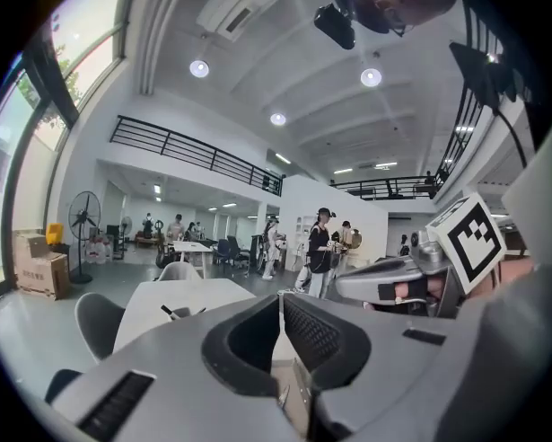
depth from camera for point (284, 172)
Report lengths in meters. 7.30 meters
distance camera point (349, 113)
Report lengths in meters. 3.93 meters
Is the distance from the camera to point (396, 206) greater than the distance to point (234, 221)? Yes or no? no
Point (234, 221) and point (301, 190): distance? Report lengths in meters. 4.28 meters
